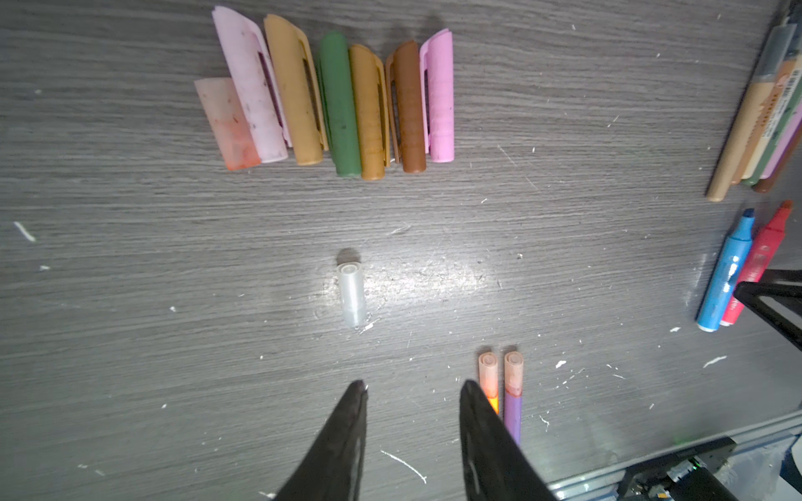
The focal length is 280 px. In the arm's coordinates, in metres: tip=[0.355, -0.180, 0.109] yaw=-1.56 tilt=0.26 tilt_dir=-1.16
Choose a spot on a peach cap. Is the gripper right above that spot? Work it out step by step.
Peach cap: at (513, 368)
Going straight down, the gripper lands at: (372, 267)
Gap right in the image: about 0.112 m
Gap up in the image: about -0.098 m
Image right, in the arm's axes = (cos(yaw), sin(yaw)) = (cos(-1.56), sin(-1.56)) = (0.011, -1.000)
Image up, in the arm's axes = (-sin(yaw), cos(yaw)) = (1.000, 0.011)
Move = gap right * image right + gap up * image up = 0.112 * (0.011, -1.000) + (-0.098) * (1.000, 0.011) = (-0.097, -0.113) m
Goal = tip + move = (0.355, -0.180) + (-0.097, -0.113) = (0.258, -0.293) m
Distance to move = sqrt((-0.097)^2 + (-0.113)^2) = 0.149 m
Lined up (within 0.02 m)? 0.149 >= 0.02, so no
